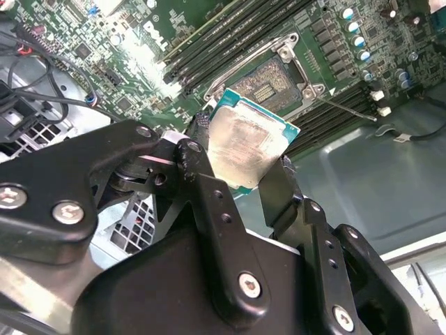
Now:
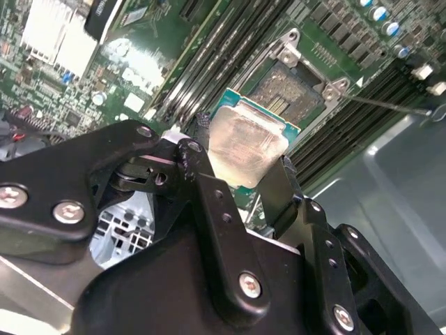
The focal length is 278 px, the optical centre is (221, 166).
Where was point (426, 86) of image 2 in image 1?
[377, 107]
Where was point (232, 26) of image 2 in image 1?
[249, 15]
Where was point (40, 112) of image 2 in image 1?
[52, 35]
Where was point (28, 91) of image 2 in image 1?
[48, 11]
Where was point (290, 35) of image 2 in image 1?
[291, 37]
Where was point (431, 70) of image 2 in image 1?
[383, 95]
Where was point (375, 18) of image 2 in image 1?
[355, 44]
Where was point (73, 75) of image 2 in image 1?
[99, 10]
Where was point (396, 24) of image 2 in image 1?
[368, 53]
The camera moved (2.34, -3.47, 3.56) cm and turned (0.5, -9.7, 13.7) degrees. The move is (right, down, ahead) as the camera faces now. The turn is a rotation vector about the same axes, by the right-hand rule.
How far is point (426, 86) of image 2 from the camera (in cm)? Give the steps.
In image 1: (377, 107)
Lens distortion: small
With the camera's turn undone = (377, 107) rotated by (-0.5, 9.7, -13.7) degrees = (424, 58)
Disparity in y = 58 − 86 = -28 px
Pixels from centre = 58 − 166 = -108 px
Depth = (focal length × move down − pixels from centre × move ahead) / disparity = (278 × (-3.47) − (-108) × 3.56) / (-28) = (-964.66 − (-384.48)) / (-28) = -580.18 / (-28) = 20.7 cm
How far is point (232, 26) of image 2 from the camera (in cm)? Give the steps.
In image 1: (249, 15)
Lens distortion: small
With the camera's turn undone = (249, 15) rotated by (-0.5, 9.7, -13.7) degrees = (260, 7)
Disparity in x = 260 − 232 = 28 px
Pixels from centre = 260 − 221 = 39 px
Depth = (focal length × move right − pixels from centre × move ahead) / disparity = (278 × 2.34 − 39 × 3.56) / 28 = (650.52 − 138.84) / 28 = 511.68 / 28 = 18.3 cm
